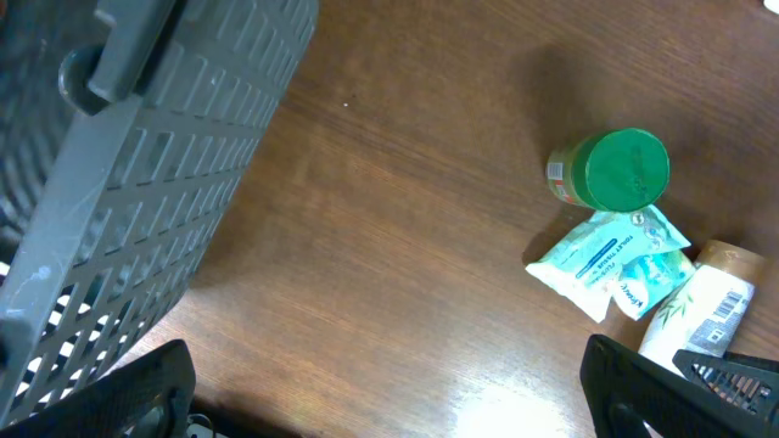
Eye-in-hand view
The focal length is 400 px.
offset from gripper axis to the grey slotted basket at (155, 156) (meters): 0.109 left / 0.019 up
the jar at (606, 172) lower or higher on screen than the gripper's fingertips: higher
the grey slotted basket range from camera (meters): 0.182
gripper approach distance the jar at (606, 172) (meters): 0.220
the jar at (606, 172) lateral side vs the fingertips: right
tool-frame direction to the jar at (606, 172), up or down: down
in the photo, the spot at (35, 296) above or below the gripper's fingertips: above
